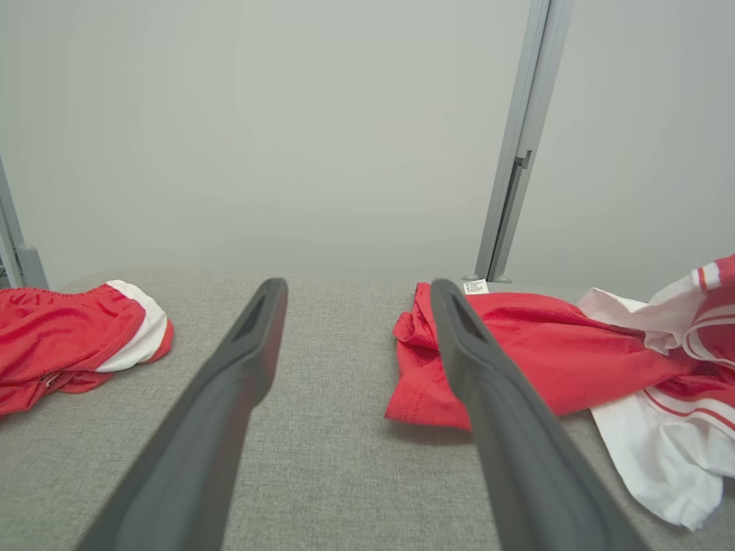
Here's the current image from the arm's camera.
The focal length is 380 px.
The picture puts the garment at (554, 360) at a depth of 28.6 cm.
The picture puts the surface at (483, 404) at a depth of 7.1 cm.
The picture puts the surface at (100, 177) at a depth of 72.0 cm.
